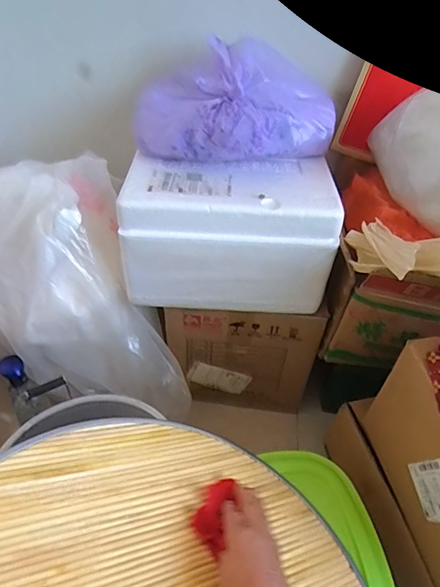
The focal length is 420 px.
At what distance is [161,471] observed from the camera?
1.877 feet

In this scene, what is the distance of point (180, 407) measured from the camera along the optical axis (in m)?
0.858

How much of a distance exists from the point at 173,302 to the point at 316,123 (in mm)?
383

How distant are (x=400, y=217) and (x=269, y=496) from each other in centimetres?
48.7

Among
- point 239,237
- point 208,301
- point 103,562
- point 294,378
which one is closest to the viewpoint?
point 103,562

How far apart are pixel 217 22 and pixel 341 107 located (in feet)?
2.281

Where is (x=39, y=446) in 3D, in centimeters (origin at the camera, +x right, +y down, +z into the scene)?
(-22.8, 19.3, 53.5)

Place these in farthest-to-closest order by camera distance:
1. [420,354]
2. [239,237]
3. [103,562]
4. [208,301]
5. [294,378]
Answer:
[294,378], [208,301], [239,237], [420,354], [103,562]

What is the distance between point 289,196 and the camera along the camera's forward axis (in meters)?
0.650

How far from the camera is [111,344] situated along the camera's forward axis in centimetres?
78.7

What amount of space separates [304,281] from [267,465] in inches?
11.69

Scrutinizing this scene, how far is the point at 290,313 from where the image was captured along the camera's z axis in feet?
2.495

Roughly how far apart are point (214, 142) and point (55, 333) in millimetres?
429

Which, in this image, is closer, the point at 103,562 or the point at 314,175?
the point at 103,562

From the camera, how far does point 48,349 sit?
79.0cm

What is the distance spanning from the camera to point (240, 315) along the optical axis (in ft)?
2.546

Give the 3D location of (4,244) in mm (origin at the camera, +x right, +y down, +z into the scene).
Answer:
(-351, -79, 690)

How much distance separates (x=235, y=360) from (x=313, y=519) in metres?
0.339

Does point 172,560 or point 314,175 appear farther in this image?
point 314,175

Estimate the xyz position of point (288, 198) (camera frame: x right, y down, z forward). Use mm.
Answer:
(104, -146, 649)

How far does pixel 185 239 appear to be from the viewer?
0.647 metres

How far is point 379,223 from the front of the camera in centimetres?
68.5

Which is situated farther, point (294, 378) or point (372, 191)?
point (294, 378)
